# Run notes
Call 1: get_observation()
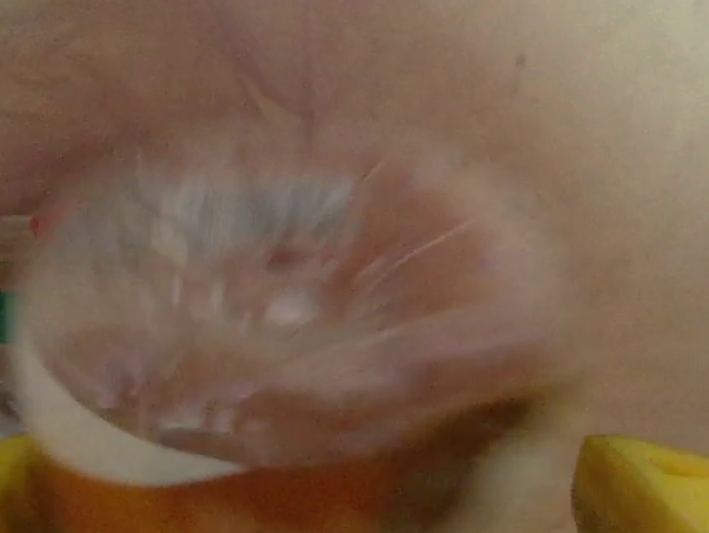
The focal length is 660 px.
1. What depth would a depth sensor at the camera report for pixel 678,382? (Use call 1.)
168mm
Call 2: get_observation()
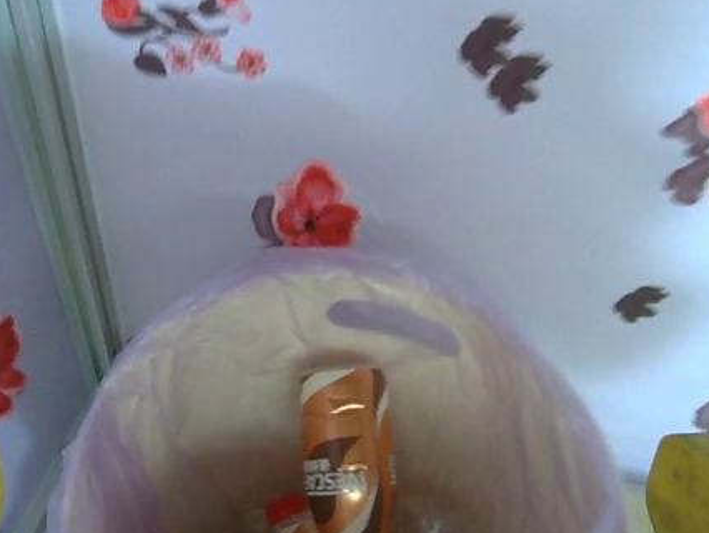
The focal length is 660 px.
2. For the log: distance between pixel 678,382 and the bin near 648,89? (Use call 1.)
77mm
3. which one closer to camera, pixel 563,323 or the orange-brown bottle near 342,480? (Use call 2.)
The orange-brown bottle near 342,480
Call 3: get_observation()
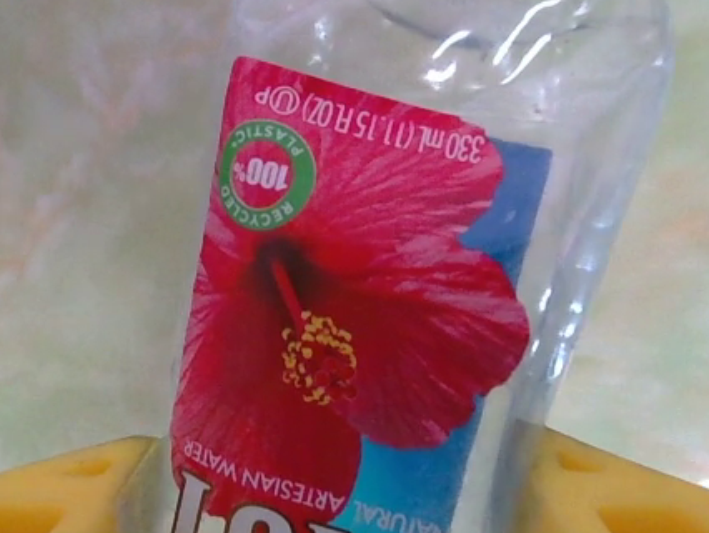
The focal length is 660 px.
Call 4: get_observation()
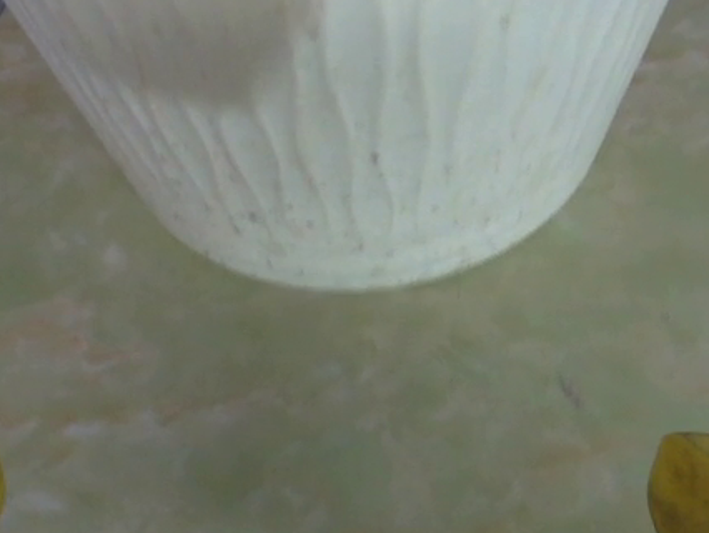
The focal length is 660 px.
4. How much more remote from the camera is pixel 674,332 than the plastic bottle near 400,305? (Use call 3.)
110mm
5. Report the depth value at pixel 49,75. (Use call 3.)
180mm
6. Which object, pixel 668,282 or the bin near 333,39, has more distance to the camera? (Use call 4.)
Pixel 668,282
